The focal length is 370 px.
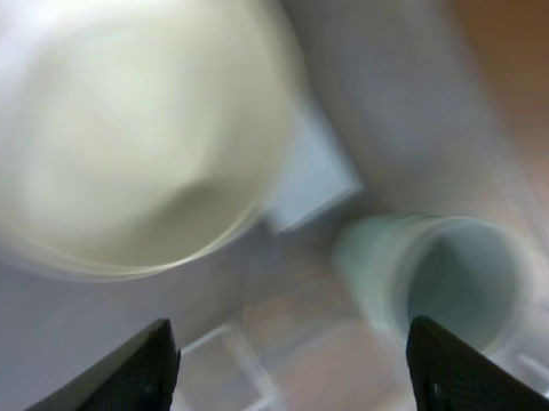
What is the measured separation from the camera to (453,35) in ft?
1.009

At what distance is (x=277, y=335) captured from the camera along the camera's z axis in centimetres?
30.7

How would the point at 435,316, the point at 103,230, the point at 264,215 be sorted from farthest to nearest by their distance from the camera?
1. the point at 264,215
2. the point at 103,230
3. the point at 435,316

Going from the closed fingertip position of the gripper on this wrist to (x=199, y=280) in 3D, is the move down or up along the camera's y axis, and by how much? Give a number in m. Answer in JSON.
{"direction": "down", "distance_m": 0.026}

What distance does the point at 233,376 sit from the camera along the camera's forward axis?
0.306m

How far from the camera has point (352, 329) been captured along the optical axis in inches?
12.28

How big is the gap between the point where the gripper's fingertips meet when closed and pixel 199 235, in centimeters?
15.6

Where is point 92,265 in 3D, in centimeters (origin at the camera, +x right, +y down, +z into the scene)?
(-10.8, 3.6, 22.7)

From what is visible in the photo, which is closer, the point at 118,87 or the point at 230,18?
the point at 230,18

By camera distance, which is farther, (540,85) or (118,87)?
(540,85)

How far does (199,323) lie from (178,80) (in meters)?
0.187

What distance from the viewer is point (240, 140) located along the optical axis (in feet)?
0.861

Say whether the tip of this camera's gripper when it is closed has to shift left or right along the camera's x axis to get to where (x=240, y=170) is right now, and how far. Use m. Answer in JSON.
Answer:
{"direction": "left", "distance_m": 0.027}

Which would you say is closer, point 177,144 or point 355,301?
point 177,144

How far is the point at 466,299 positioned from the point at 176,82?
0.236 meters

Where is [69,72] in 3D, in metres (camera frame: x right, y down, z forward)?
(-0.136, -0.089, 0.254)

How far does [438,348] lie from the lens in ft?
0.246

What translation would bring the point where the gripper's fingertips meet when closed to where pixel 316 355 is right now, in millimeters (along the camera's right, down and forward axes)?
(31, 93, 215)

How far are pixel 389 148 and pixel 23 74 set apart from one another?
0.266 meters

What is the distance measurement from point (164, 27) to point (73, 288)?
0.205 meters

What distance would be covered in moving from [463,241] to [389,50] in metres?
0.179

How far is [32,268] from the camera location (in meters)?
0.290

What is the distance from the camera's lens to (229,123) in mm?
268

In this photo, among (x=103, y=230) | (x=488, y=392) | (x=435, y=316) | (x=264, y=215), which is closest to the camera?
(x=488, y=392)

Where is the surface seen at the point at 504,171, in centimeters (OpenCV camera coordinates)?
(20.5, -3.0, 31.7)

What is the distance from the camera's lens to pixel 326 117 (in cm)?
30.2

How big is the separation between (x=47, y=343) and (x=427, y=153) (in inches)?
13.41
